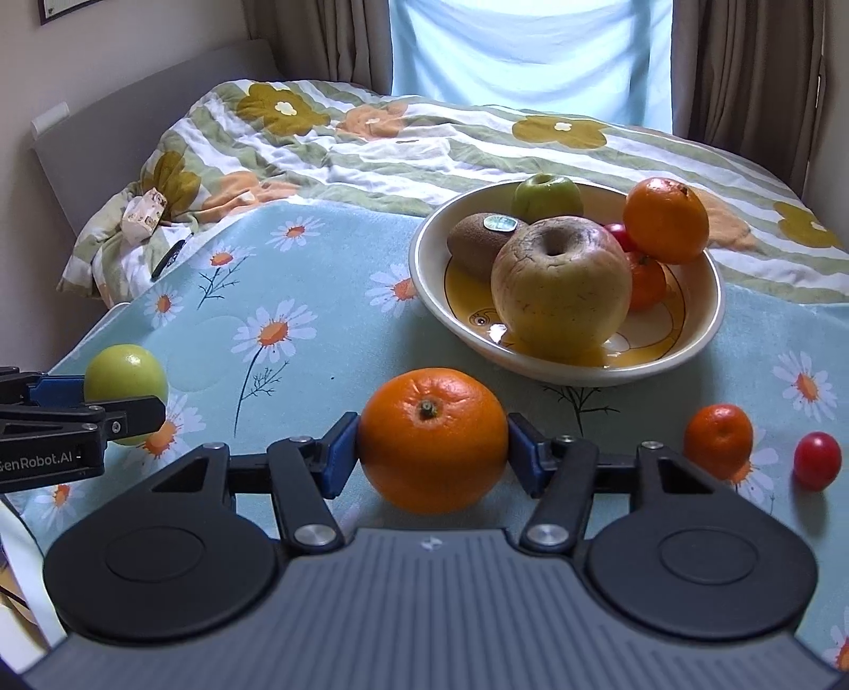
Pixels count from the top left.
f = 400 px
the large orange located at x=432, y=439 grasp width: 4.8 cm.
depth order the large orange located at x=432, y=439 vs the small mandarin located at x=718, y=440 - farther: The small mandarin.
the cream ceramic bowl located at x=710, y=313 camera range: 18.2 cm.
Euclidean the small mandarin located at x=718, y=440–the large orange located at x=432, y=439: 13.0 cm.
